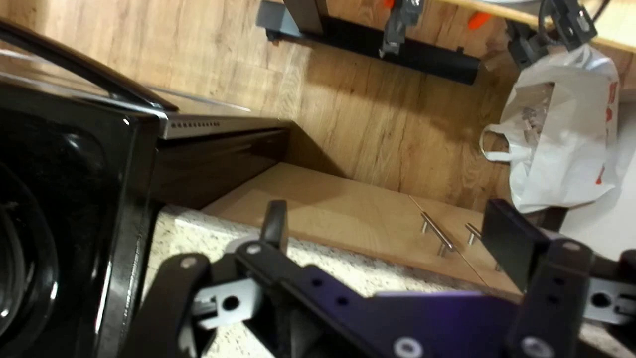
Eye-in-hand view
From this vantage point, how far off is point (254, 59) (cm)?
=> 104.6 centimetres
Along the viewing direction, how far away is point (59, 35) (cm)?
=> 106.7 centimetres
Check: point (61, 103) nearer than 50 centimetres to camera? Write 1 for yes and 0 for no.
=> 1
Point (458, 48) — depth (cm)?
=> 100.0 centimetres
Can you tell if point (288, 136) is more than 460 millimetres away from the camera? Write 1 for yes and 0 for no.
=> 1
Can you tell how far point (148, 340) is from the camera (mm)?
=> 79 millimetres
